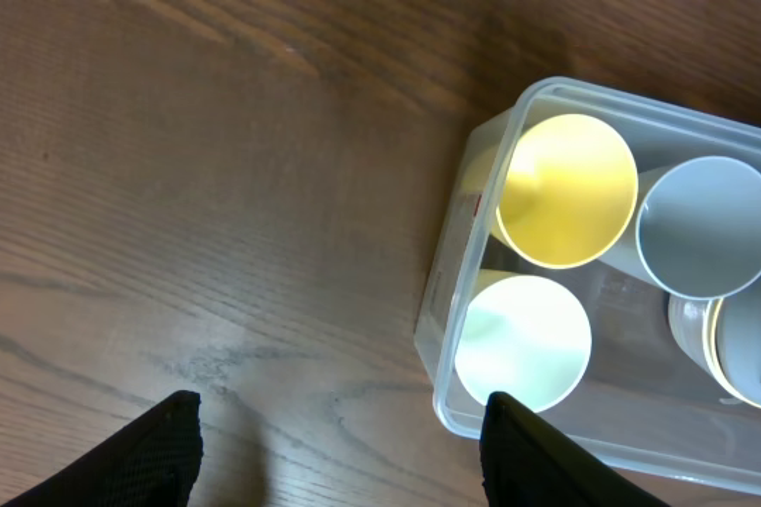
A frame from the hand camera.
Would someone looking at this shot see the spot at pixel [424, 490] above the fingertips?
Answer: No
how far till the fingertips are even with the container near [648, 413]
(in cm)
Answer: 19.3 centimetres
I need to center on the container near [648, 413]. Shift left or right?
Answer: Right
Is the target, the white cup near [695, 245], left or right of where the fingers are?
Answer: Right
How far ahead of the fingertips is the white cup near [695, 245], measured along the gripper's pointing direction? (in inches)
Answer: 6.9 inches
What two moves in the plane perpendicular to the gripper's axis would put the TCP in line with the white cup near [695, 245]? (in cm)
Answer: Right 21.6 centimetres, then down 4.3 centimetres
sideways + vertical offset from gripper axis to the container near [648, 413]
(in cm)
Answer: Right 24.4 centimetres, then down 19.5 centimetres
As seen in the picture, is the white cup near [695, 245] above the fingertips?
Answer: Yes
